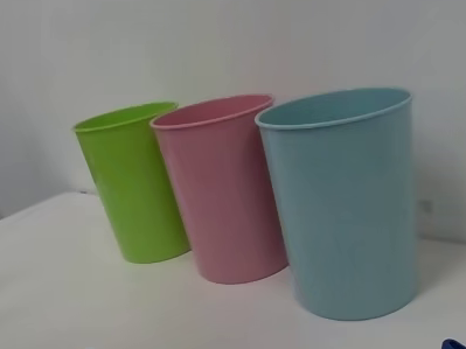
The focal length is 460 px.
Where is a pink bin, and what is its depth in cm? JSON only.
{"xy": [224, 189], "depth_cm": 56.5}
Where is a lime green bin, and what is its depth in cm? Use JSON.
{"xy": [133, 180], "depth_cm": 67.2}
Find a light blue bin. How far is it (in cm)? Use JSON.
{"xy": [346, 199], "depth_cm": 44.6}
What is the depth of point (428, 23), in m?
0.522
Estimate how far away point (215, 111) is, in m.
0.666
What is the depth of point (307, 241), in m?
0.485
